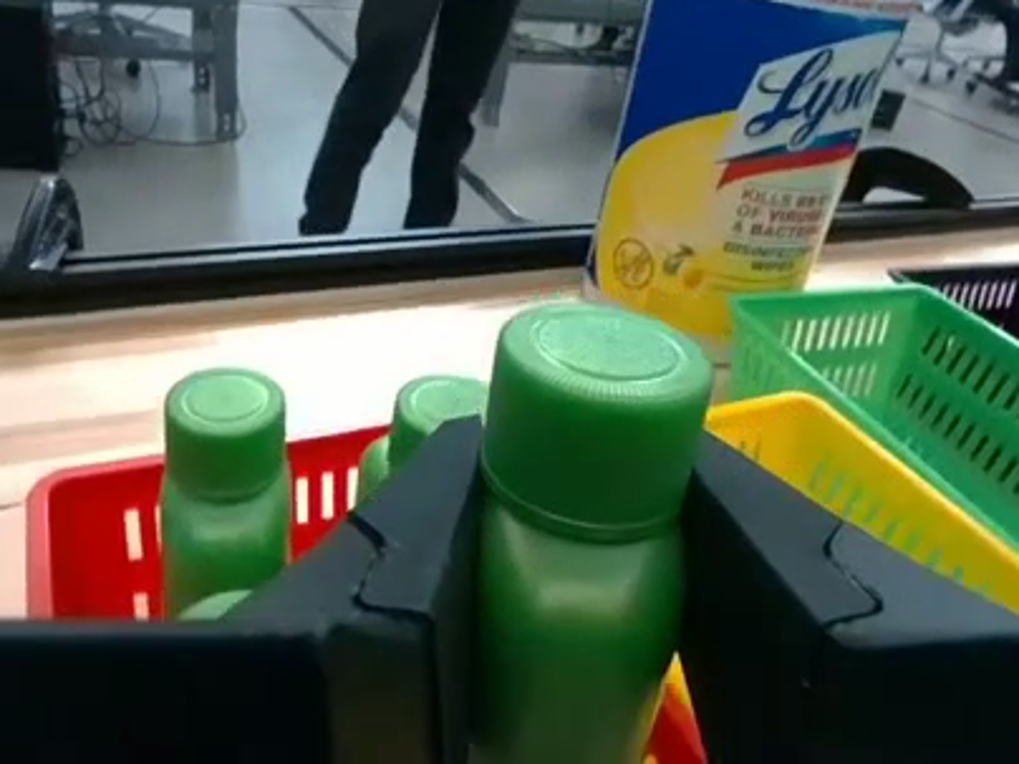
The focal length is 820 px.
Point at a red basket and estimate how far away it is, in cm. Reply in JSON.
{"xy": [89, 503], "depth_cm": 19.4}
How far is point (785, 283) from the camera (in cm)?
37.2
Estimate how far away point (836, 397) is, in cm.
27.3
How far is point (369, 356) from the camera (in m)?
0.356
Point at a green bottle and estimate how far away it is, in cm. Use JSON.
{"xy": [223, 485], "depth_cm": 14.9}
